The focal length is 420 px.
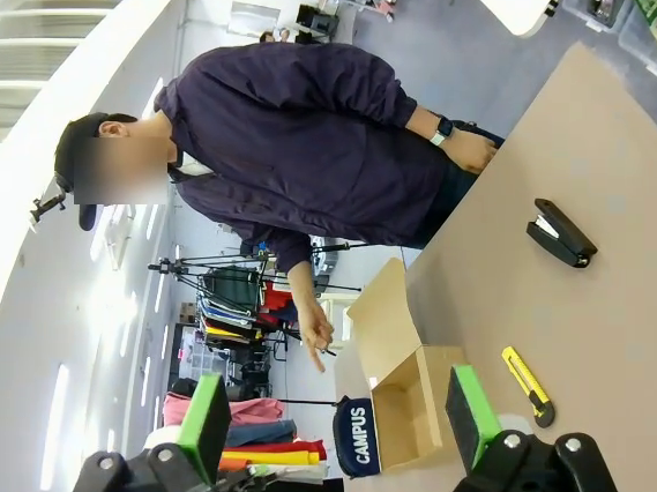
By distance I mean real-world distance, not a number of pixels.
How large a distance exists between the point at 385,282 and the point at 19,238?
237.4 centimetres

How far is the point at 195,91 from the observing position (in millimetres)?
779

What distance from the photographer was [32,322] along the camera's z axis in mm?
2545

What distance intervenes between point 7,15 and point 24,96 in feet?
2.939

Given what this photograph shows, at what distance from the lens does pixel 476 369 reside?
0.666 metres

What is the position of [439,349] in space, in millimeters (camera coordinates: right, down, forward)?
(194, 180, 698)

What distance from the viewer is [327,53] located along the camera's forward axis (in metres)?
0.779

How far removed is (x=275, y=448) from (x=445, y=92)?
7.729 feet

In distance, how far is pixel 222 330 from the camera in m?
5.219

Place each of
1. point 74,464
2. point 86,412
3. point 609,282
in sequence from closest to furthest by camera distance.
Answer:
point 609,282 < point 74,464 < point 86,412

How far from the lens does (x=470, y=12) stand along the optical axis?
2264 mm

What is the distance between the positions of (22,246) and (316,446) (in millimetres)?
2283

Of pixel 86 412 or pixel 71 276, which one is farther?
pixel 86 412

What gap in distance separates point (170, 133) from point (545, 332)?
0.792 m

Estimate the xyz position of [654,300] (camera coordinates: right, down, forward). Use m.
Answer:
(0.363, 0.058, 0.363)

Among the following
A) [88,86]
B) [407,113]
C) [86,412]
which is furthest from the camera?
[86,412]

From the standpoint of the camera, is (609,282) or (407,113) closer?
(609,282)

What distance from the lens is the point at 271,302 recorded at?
4898 millimetres

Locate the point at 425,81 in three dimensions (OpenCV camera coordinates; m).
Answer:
(0.687, -1.174, 2.770)

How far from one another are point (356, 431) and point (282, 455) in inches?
47.79

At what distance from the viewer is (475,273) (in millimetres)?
714

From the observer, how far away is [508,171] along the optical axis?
65.1 centimetres

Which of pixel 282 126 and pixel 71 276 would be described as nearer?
pixel 282 126
